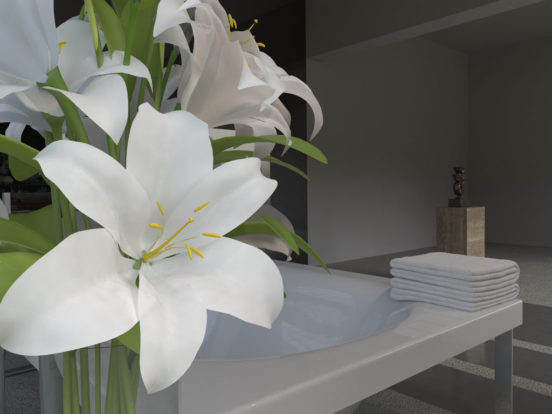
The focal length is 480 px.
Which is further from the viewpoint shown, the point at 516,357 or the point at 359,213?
the point at 359,213

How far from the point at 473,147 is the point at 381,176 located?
7.69ft

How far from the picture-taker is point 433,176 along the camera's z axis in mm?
7047

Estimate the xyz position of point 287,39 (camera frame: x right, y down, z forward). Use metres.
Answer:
(0.12, -1.74, 5.10)

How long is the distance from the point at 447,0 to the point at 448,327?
11.6ft

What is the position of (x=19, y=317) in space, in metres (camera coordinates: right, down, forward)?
(-0.15, 0.07, 0.28)

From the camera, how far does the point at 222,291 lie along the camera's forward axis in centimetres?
36

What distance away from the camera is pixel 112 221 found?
34 centimetres

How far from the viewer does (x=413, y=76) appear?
666 cm

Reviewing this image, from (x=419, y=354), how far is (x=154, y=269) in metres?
0.97

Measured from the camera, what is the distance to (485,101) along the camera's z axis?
24.5ft

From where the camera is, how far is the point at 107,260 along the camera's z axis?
1.08 ft

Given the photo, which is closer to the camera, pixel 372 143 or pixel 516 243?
pixel 372 143

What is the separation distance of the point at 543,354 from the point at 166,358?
2.72 m

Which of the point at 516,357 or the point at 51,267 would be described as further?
the point at 516,357

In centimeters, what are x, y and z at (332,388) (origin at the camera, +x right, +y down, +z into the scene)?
(12, 38, 98)

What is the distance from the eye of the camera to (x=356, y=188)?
588 centimetres

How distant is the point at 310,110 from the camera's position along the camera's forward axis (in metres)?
5.33

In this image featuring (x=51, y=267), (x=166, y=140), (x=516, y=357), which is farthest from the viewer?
(x=516, y=357)

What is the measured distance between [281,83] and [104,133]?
25 cm

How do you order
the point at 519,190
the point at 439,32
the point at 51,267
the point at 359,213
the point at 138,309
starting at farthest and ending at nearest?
the point at 519,190, the point at 439,32, the point at 359,213, the point at 138,309, the point at 51,267

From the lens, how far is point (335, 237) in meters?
5.64

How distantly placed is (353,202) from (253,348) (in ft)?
12.7
